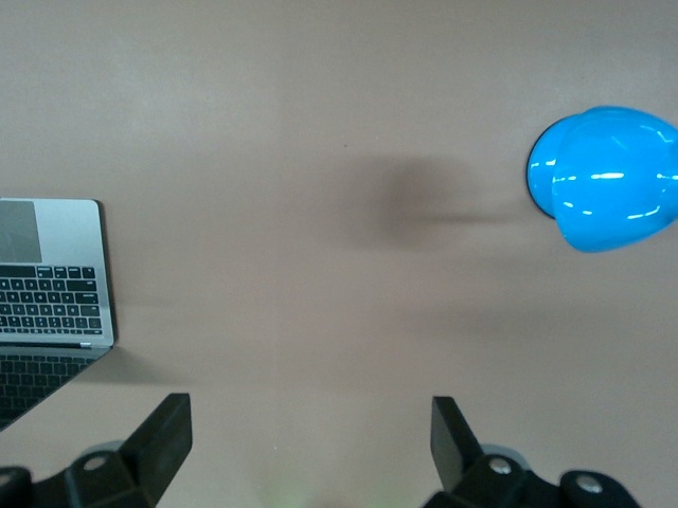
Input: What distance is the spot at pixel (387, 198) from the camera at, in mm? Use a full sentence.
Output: In camera coordinates, the spot at pixel (387, 198) has a depth of 548 millimeters.
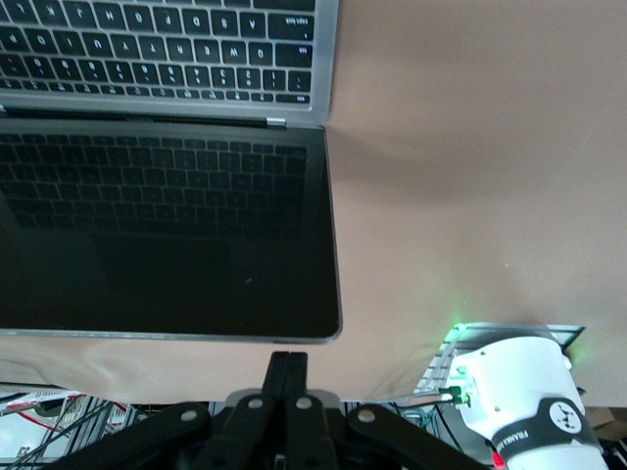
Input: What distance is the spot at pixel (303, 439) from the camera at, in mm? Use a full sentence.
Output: In camera coordinates, the spot at pixel (303, 439) has a depth of 93 millimeters.
